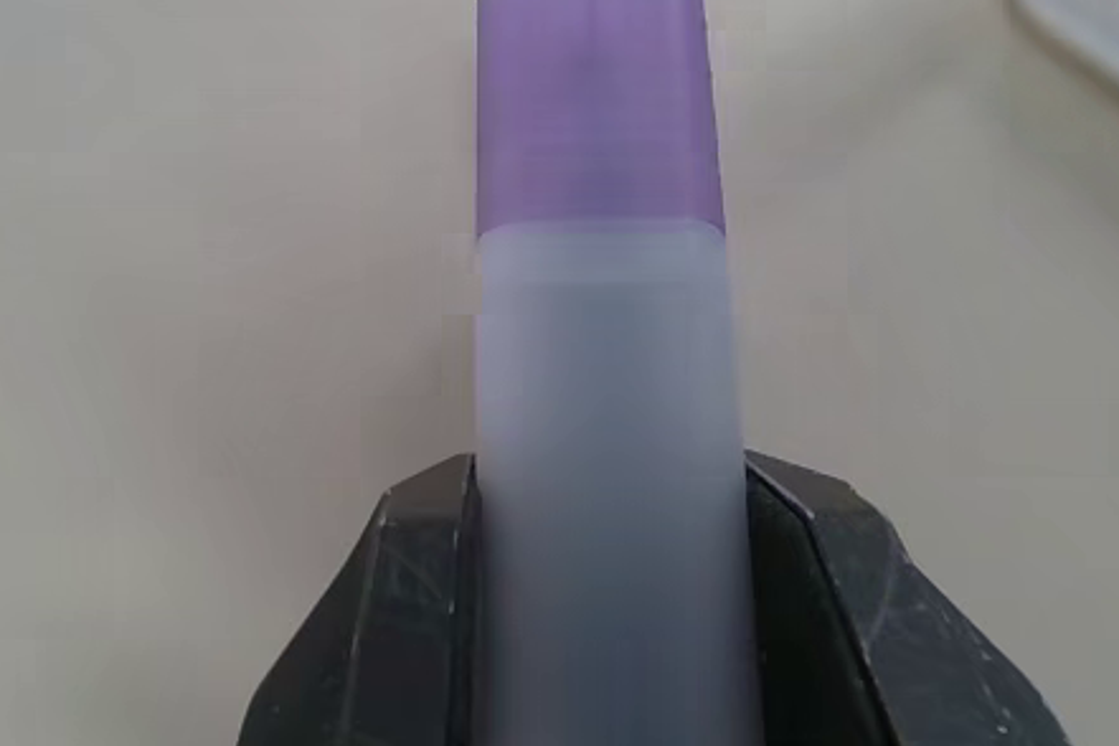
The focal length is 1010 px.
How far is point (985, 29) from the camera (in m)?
0.15
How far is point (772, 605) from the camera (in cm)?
7.8
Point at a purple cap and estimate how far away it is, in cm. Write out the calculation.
Position in the image: (592, 49)
Endpoints: (477, 96), (708, 92)
Size in pixels = sqrt((708 - 477)^2 + (96 - 92)^2) = 231 px
Actual size: about 2.2 cm
Distance from the camera = focal length * actual size / size in pixels = 1010 * 2.2 / 231 = 9.6 cm
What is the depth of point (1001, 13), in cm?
15.3
